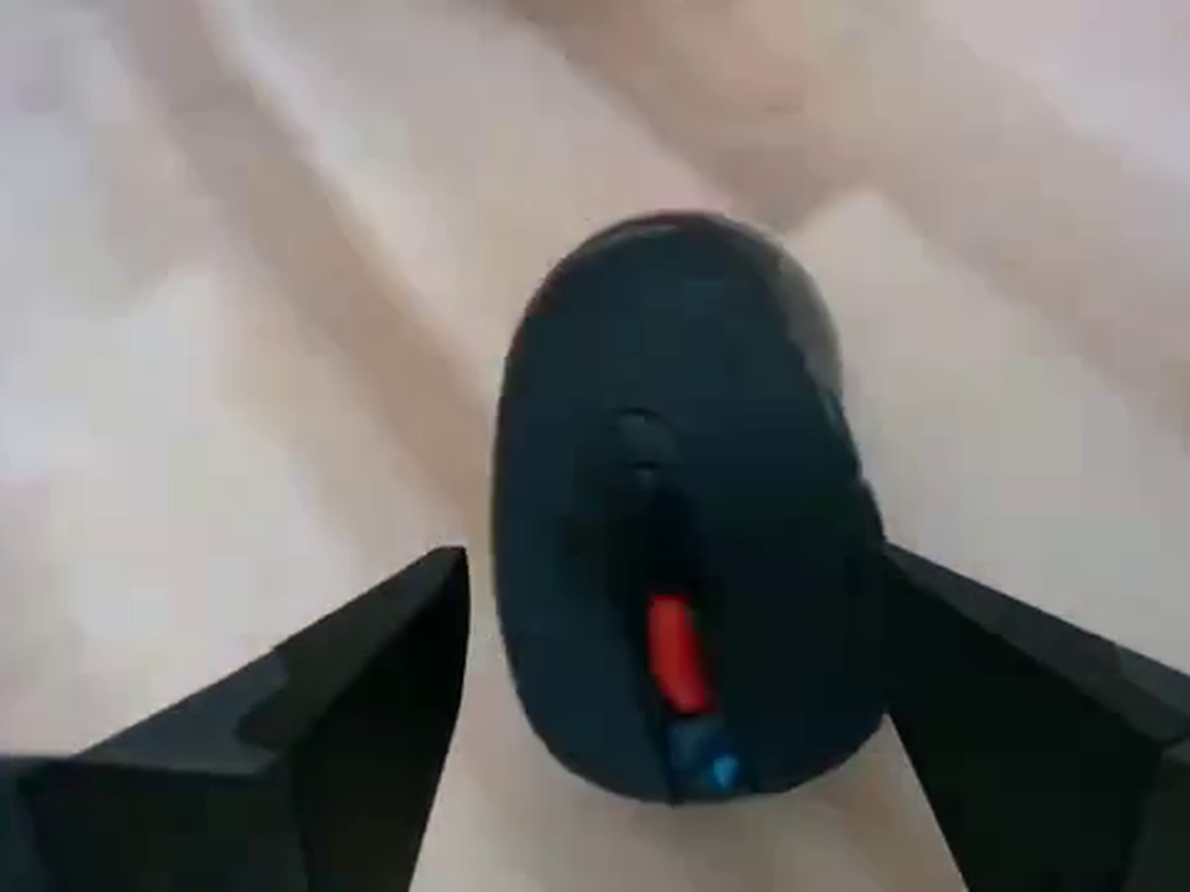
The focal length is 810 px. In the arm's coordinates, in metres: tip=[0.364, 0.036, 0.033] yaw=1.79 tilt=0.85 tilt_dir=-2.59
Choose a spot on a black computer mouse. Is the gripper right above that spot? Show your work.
Black computer mouse: pixel (690, 536)
Spot straight below the gripper: (672, 582)
Error right in the image ~ 0.004 m
Error up in the image ~ 0.004 m
Image right, in the arm's axes = (cos(yaw), sin(yaw)) = (cos(1.79), sin(1.79)) = (-0.217, 0.976)
Image up, in the arm's axes = (-sin(yaw), cos(yaw)) = (-0.976, -0.217)
Move = error right * image right + error up * image up = 0.004 * (-0.217, 0.976) + 0.004 * (-0.976, -0.217) = (-0.005, 0.003) m
Target = tip + move = (0.364, 0.036) + (-0.005, 0.003) = (0.359, 0.039) m
Distance to move = sqrt((-0.005)**2 + 0.003**2) = 0.006 m
Lined up (within 0.02 m)? 0.006 < 0.02, so yes
